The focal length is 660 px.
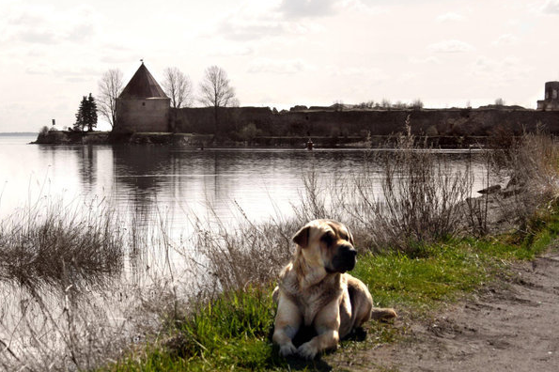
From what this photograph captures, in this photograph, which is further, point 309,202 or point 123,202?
point 123,202

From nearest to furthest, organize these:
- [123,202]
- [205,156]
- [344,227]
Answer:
[344,227], [123,202], [205,156]

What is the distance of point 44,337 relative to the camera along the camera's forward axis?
278 inches

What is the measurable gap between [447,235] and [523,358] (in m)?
4.94

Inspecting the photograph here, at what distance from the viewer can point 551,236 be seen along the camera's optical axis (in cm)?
1031

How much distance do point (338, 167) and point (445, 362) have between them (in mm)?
30215

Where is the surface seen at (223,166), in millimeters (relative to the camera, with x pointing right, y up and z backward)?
(-3279, 1120, -38257)

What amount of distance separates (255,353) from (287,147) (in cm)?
6273

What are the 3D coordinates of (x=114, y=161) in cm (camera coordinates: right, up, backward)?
(-1130, 170, -4489)

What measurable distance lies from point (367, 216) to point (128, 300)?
14.1 ft

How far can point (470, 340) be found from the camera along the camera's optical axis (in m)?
5.42

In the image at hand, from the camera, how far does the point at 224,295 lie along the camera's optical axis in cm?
628

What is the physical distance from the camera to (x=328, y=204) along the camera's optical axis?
1698 cm

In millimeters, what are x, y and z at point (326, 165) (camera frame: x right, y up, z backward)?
(2611, 1123, -36673)

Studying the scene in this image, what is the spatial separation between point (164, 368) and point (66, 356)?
4.29 ft

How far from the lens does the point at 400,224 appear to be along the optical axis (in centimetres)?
1003

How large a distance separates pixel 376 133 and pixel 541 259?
60260 millimetres

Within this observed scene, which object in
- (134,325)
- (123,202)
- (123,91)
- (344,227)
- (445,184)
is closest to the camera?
(344,227)

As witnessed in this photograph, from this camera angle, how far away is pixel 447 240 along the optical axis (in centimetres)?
972

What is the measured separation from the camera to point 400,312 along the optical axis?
6077mm

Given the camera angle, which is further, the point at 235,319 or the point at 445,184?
the point at 445,184

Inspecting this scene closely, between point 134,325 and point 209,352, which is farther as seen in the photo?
point 134,325

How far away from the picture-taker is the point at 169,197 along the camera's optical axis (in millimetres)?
21861
